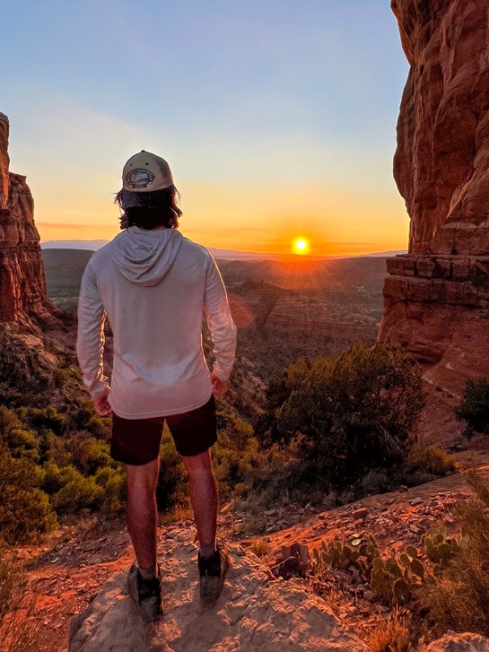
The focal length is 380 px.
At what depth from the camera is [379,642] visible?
2.34m

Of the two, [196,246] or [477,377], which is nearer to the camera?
[196,246]

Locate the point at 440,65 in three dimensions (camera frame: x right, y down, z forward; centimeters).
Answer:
(972, -1297, 1752)

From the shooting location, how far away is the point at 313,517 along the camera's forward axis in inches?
233

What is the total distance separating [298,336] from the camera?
4278 cm

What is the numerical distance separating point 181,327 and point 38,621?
11.8ft

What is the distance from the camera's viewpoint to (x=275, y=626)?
6.75 feet

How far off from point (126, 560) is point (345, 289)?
6973cm

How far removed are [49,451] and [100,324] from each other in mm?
13625

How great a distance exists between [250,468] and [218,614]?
7061mm

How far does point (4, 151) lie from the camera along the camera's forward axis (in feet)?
98.8

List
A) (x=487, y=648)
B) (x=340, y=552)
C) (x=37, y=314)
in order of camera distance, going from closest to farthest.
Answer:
(x=487, y=648) < (x=340, y=552) < (x=37, y=314)

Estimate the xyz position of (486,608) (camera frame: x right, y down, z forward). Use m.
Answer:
(1.37, 1.58, 2.30)

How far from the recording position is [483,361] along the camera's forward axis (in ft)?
40.1

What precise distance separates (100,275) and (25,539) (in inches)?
278

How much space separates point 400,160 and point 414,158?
16.6 feet

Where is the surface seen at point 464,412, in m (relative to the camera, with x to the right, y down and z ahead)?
(5.52, 2.11, 9.73)

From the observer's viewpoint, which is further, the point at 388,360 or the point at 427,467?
the point at 388,360

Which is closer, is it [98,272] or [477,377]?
[98,272]

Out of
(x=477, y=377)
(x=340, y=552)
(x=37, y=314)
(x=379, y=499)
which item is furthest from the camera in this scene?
(x=37, y=314)

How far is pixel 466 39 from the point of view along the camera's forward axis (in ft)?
50.9

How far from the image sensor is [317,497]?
6.68 m

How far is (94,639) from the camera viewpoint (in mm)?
2092
